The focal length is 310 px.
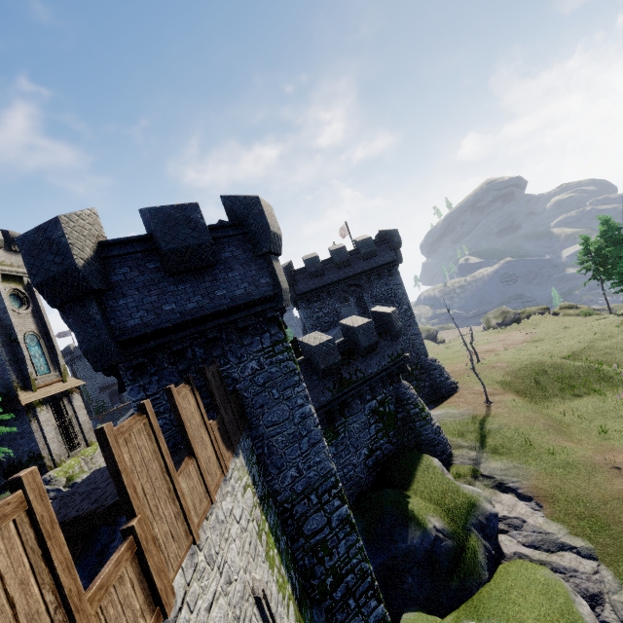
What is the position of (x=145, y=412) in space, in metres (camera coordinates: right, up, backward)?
(-2.39, -1.45, -4.48)

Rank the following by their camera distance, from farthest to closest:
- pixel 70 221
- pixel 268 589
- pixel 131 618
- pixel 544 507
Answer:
pixel 544 507 → pixel 70 221 → pixel 268 589 → pixel 131 618

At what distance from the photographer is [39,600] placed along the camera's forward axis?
2.32 m

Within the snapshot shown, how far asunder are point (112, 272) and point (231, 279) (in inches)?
120

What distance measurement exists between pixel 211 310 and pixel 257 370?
8.00 feet

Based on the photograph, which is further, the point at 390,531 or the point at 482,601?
the point at 390,531

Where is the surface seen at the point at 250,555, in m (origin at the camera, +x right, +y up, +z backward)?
(-1.24, -4.98, -6.37)

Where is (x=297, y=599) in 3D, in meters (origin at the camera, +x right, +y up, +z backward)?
(-0.38, -7.68, -8.31)

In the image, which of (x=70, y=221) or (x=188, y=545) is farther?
(x=70, y=221)

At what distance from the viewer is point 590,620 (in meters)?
9.66

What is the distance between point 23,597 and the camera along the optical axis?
2.23m

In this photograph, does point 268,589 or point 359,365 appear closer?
point 268,589

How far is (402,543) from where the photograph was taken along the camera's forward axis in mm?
13734

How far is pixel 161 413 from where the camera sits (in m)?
8.36

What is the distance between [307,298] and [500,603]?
2189 centimetres

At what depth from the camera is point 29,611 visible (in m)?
2.24

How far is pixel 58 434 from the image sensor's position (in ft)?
85.7

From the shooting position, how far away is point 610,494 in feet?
44.8

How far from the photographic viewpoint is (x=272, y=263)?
1020 centimetres

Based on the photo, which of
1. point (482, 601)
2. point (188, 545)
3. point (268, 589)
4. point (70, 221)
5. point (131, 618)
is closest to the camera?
point (131, 618)

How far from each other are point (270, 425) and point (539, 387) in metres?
25.3

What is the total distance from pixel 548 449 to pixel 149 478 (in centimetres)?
2092

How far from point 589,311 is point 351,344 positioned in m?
49.0
